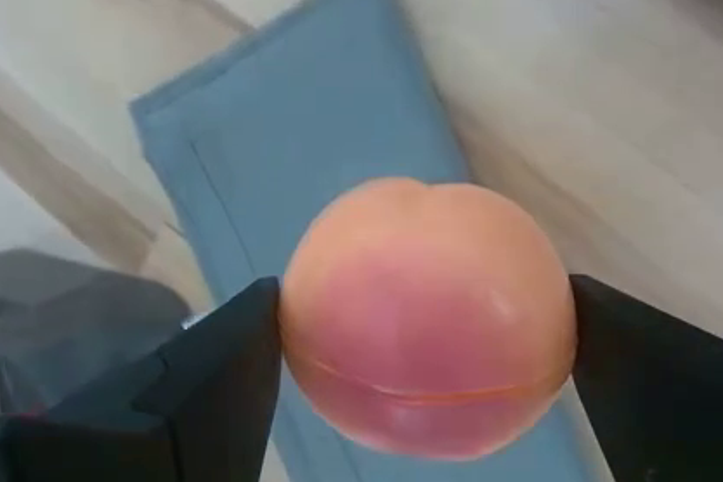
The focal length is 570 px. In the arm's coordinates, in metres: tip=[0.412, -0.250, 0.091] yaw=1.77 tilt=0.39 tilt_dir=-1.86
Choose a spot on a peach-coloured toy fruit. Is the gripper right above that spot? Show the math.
Peach-coloured toy fruit: pixel (430, 340)
Where the gripper would land: (423, 295)
Error right in the picture ≈ 0.008 m
Error up in the picture ≈ 0.003 m
Picture right, in the arm's axes = (cos(yaw), sin(yaw)) = (cos(1.77), sin(1.77)) = (-0.198, 0.980)
Picture up, in the arm's axes = (-sin(yaw), cos(yaw)) = (-0.980, -0.198)
Move = error right · picture right + error up · picture up = 0.008 · (-0.198, 0.980) + 0.003 · (-0.980, -0.198) = (-0.005, 0.007) m
Goal = tip + move = (0.412, -0.250) + (-0.005, 0.007) = (0.407, -0.243) m
Distance to move = √((-0.005)² + 0.007²) = 0.009 m
Lined up (within 0.02 m)? 0.009 < 0.02, so yes
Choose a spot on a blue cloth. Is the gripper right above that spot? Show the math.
Blue cloth: pixel (316, 146)
Where the gripper would land: (423, 295)
Error right in the picture ≈ -0.061 m
Error up in the picture ≈ 0.021 m
Picture right, in the arm's axes = (cos(yaw), sin(yaw)) = (cos(1.77), sin(1.77)) = (-0.198, 0.980)
Picture up, in the arm's axes = (-sin(yaw), cos(yaw)) = (-0.980, -0.198)
Move = error right · picture right + error up · picture up = -0.061 · (-0.198, 0.980) + 0.021 · (-0.980, -0.198) = (-0.009, -0.064) m
Goal = tip + move = (0.412, -0.250) + (-0.009, -0.064) = (0.403, -0.314) m
Distance to move = √((-0.009)² + (-0.064)²) = 0.065 m
Lined up (within 0.02 m)? 0.065 ≥ 0.02, so no
